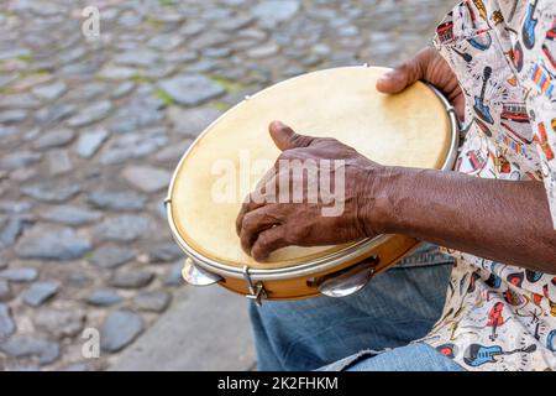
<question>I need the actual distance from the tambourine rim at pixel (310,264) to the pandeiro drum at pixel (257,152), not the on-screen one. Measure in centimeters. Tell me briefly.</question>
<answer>Close to 16.3 cm.</answer>
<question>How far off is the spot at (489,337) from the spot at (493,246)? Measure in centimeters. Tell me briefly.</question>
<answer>About 8.2 cm, straight-line.</answer>
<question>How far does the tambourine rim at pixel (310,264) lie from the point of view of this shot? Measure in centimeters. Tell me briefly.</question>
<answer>Looks like 81.0 cm.</answer>
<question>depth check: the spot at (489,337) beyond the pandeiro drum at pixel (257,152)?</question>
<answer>No.</answer>
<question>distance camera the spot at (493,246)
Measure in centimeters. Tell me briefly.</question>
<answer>Estimated at 73.5 cm.</answer>
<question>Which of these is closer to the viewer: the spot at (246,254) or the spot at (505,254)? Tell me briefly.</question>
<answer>The spot at (505,254) is closer.</answer>
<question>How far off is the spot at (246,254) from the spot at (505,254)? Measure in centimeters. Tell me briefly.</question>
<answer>Approximately 20.9 cm.</answer>
